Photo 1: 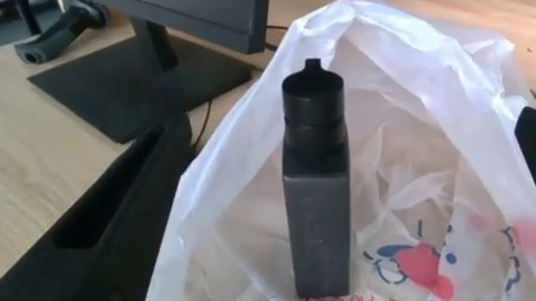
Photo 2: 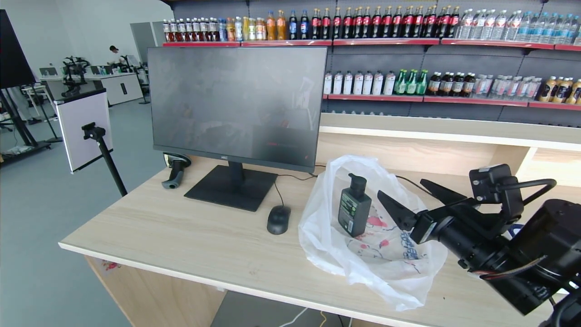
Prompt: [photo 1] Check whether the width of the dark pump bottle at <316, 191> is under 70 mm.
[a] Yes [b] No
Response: [a]

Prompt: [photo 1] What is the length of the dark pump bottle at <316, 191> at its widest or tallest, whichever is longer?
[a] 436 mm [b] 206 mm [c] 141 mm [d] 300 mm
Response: [c]

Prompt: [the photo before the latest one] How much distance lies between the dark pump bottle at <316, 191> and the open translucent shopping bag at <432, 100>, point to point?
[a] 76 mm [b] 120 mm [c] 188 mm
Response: [b]

